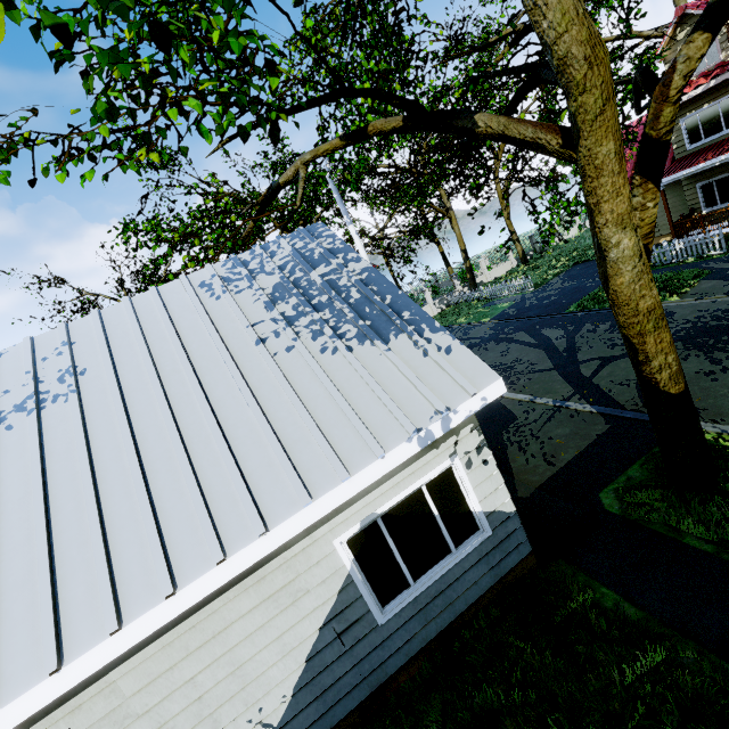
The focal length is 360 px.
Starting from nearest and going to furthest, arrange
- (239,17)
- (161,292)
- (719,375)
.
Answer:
(239,17) → (161,292) → (719,375)

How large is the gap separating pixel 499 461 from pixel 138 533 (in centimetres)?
742

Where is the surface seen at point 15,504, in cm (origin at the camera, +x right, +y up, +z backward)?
(-391, -156, -409)

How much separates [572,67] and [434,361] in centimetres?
368

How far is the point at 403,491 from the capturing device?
4.79 m

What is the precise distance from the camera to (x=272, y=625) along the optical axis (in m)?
4.26

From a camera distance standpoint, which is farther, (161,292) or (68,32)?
(161,292)

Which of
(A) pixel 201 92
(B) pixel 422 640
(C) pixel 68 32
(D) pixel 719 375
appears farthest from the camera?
(D) pixel 719 375

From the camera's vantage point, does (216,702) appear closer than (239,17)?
No

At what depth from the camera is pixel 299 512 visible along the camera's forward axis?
3.83 meters

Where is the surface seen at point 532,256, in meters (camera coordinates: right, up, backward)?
(15.96, 10.23, -34.62)

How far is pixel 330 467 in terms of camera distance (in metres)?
4.10

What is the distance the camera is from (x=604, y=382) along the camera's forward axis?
10.1 metres

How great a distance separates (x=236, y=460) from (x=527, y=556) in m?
4.63

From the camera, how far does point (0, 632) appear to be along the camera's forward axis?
11.0ft

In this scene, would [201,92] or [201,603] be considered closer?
[201,92]

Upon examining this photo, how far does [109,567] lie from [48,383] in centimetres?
304

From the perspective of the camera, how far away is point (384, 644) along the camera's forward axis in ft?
15.7

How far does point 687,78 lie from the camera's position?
4.21m

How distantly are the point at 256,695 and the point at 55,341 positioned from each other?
224 inches

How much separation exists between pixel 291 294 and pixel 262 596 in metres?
4.22

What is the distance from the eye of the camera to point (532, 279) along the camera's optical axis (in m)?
25.2

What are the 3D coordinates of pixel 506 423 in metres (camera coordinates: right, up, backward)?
(3.99, -1.65, -10.25)
